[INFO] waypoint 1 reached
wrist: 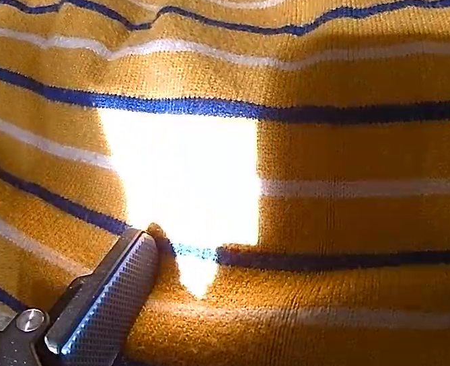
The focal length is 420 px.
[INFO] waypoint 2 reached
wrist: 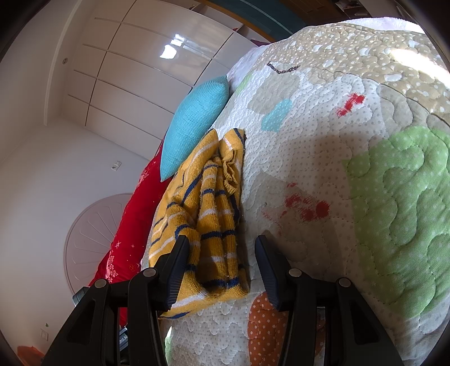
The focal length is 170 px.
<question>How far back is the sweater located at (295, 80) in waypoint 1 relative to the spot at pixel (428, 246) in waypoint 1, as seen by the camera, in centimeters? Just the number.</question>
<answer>2.1</answer>
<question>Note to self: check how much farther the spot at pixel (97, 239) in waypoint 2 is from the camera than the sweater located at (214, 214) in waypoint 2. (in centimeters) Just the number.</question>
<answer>114.8</answer>
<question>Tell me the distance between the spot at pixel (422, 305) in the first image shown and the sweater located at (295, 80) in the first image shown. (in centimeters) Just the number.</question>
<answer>7.2</answer>
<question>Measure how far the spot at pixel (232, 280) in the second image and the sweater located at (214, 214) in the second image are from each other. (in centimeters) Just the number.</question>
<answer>5.5</answer>
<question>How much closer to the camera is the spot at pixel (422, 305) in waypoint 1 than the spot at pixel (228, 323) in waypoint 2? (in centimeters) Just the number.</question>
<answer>2.0</answer>
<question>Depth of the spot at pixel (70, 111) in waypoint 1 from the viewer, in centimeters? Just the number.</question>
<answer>14.1</answer>
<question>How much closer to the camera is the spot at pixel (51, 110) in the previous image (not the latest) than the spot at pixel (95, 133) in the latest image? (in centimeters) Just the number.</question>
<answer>187.6</answer>
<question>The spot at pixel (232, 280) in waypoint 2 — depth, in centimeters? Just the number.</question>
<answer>11.0</answer>
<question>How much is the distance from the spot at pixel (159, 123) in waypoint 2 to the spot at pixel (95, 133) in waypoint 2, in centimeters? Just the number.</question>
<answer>113.6</answer>
